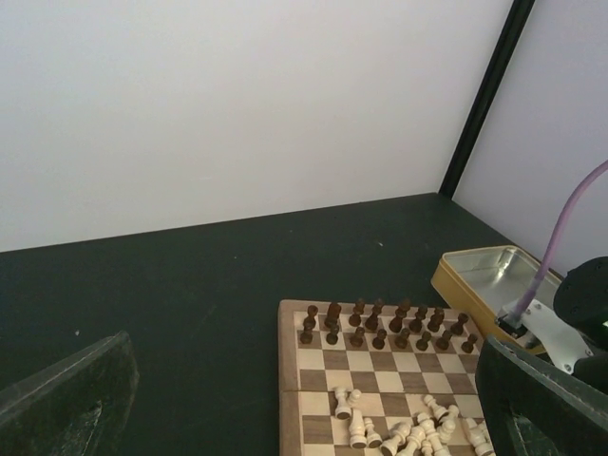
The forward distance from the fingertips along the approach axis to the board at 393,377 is 25.7 centimetres.
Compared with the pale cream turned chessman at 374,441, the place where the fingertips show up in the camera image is higher.
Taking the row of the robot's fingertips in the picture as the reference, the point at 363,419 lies below it.
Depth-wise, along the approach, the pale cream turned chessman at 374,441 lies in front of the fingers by 17.0 centimetres.
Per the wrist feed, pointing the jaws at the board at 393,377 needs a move down.
